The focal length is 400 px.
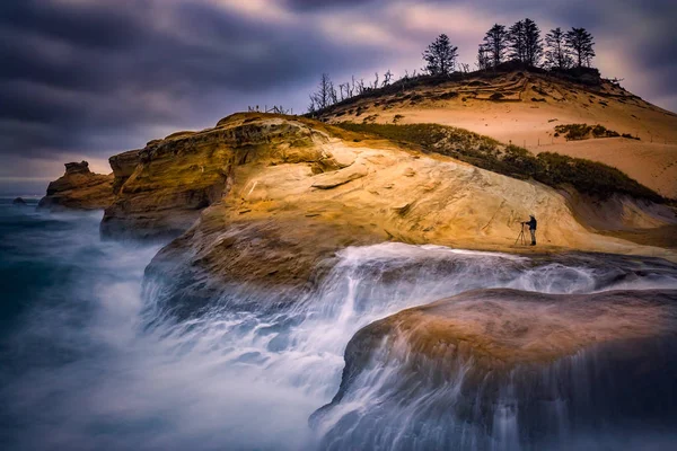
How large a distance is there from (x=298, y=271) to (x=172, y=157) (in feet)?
39.6

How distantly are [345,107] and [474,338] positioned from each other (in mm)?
64855

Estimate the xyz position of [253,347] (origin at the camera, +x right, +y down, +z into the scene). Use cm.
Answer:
(-190, 273, 885)

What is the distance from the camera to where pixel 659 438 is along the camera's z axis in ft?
12.4

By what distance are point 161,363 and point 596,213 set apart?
17.5 meters

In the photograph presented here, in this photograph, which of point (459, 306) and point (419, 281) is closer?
point (459, 306)

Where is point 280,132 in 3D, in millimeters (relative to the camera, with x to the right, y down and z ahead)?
(-2294, -3674, 15672)

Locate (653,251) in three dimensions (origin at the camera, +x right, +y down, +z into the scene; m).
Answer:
(8.05, 0.68, 10.14)

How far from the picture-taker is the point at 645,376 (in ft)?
13.5

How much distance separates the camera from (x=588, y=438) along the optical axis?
13.0 feet

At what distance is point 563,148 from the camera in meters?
31.3

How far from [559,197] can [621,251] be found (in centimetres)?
469

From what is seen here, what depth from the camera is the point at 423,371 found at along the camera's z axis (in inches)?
201

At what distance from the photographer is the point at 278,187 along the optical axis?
13727 millimetres

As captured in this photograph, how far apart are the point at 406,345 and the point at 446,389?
2.88 feet

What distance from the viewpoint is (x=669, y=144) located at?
34219 mm

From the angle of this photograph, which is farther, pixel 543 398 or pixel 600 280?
pixel 600 280

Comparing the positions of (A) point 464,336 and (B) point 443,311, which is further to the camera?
(B) point 443,311

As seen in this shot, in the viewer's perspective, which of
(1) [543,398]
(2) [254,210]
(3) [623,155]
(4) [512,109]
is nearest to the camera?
(1) [543,398]

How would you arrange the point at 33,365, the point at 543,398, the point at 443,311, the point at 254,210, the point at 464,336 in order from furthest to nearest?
the point at 254,210
the point at 33,365
the point at 443,311
the point at 464,336
the point at 543,398

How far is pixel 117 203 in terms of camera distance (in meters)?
21.5

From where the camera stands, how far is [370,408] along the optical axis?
5184mm

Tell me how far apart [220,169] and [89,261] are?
8355 mm
